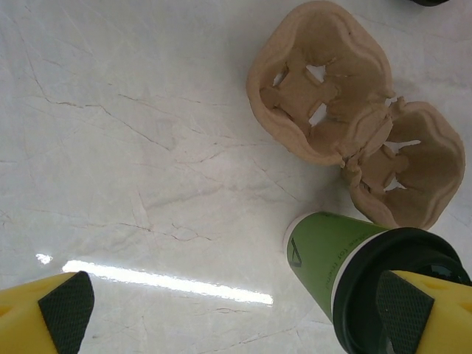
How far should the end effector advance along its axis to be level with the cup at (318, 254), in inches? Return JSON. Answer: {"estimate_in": 3.5}
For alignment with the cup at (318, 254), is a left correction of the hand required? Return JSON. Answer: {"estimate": false}
